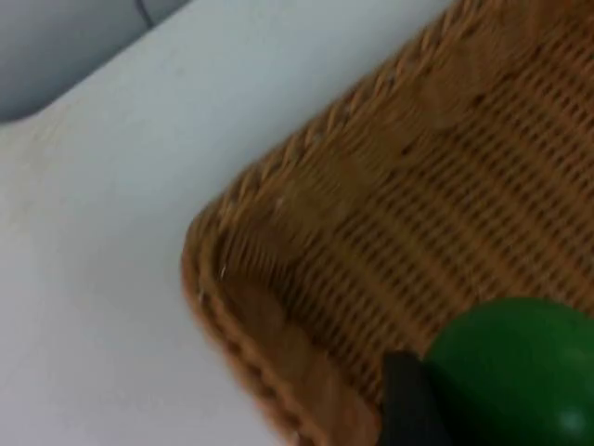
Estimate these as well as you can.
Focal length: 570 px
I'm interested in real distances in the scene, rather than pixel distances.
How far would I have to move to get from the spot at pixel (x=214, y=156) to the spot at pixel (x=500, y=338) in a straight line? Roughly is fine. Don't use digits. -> Two hundred twenty-five millimetres.
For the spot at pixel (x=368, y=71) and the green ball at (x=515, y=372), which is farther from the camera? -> The spot at pixel (x=368, y=71).
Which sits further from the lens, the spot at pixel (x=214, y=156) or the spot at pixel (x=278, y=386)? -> The spot at pixel (x=214, y=156).
